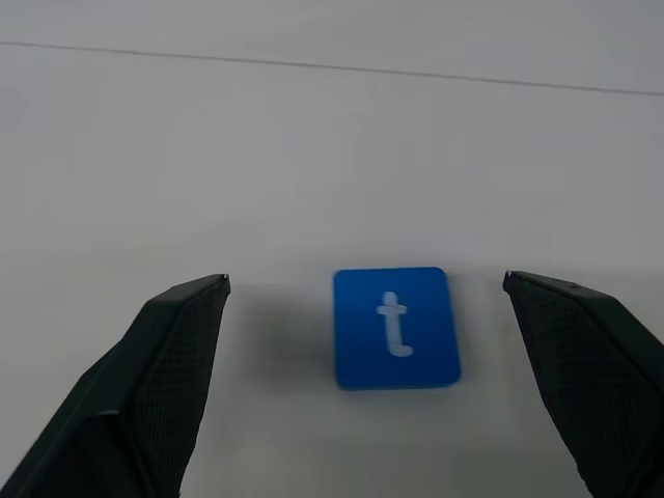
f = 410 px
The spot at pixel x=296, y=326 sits 4 inches from the camera.
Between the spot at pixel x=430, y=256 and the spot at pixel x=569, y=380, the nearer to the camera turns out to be the spot at pixel x=569, y=380.
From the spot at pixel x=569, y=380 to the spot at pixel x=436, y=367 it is 1 inch.
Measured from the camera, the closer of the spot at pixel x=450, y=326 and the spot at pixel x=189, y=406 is the spot at pixel x=189, y=406.
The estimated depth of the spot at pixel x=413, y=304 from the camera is 4 inches.
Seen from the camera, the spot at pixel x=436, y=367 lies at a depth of 4 inches.
